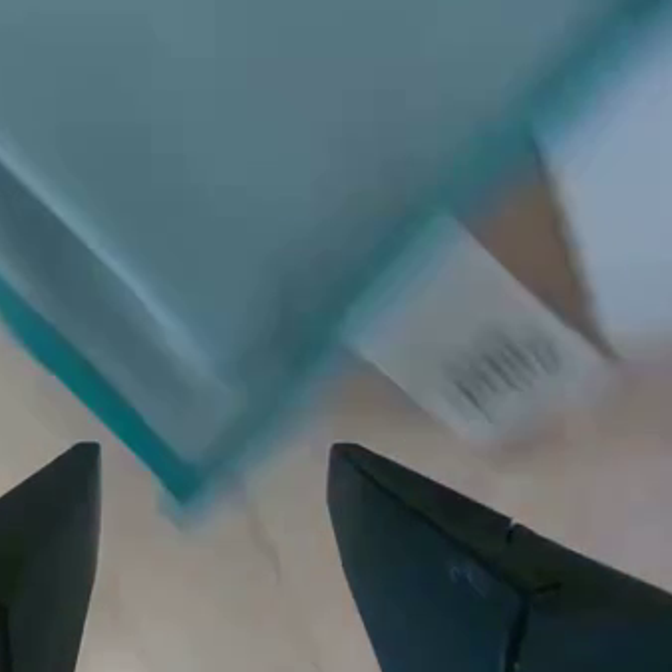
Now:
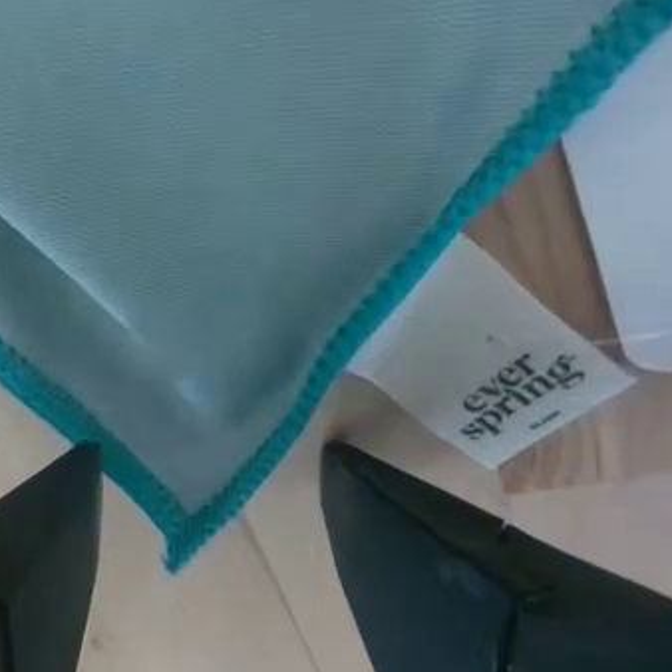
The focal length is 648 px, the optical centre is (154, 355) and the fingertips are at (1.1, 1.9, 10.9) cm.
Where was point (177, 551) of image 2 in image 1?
[180, 506]
